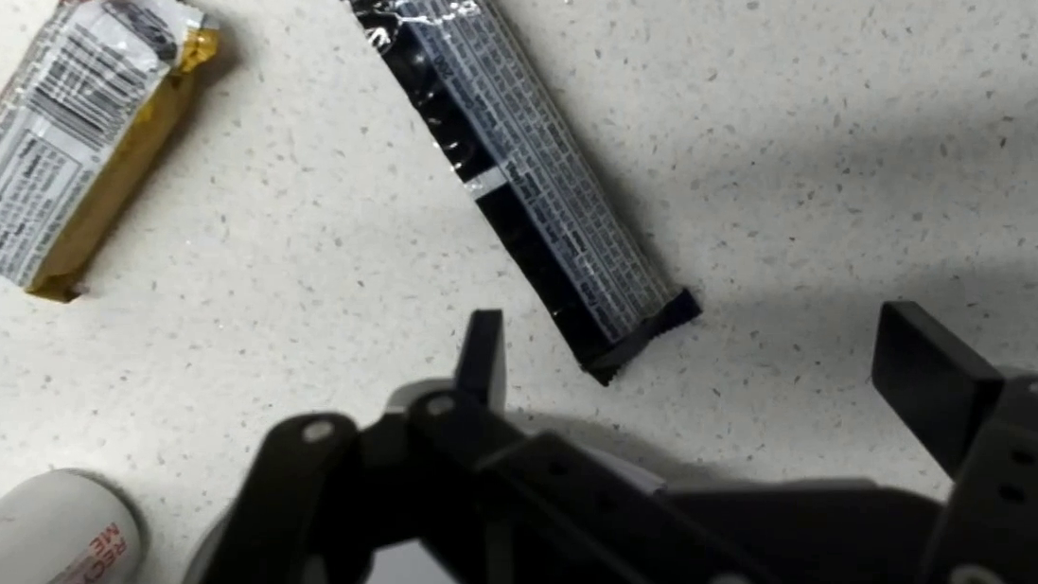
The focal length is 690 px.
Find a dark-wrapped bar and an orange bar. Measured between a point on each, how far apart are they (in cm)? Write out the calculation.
Dark-wrapped bar: at (525, 159), depth ≈ 21.0 cm
Orange bar: at (71, 136), depth ≈ 21.1 cm
Offset across the image ≈ 13.9 cm
Depth offset = 21.1 - 21.0 = 0.1 cm
Total distance = √(offset across the image² + depth offset²) = √(13.9² + 0.1²) = 13.9 cm
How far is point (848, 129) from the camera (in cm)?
22.0
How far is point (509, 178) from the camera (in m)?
0.21
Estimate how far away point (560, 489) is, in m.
0.09
